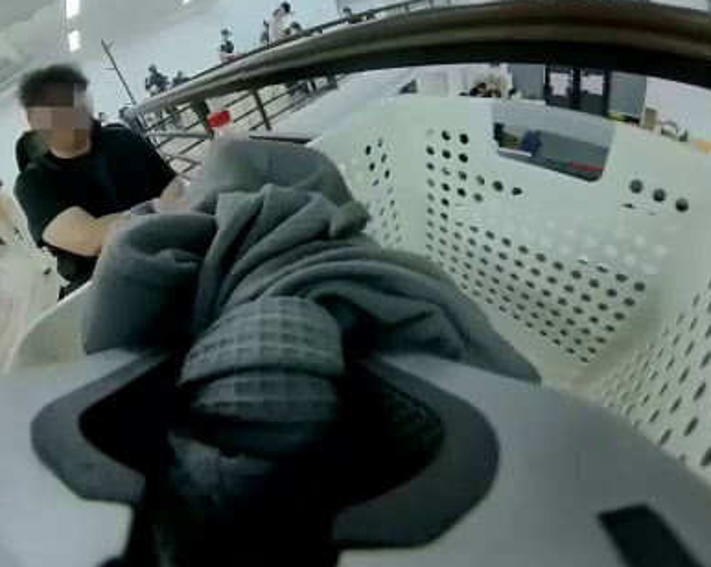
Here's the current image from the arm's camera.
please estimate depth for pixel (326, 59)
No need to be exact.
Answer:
384 millimeters
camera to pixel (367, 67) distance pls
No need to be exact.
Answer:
371 millimeters
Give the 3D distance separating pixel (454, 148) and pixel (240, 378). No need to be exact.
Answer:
229 millimeters
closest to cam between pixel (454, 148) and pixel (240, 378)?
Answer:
pixel (240, 378)
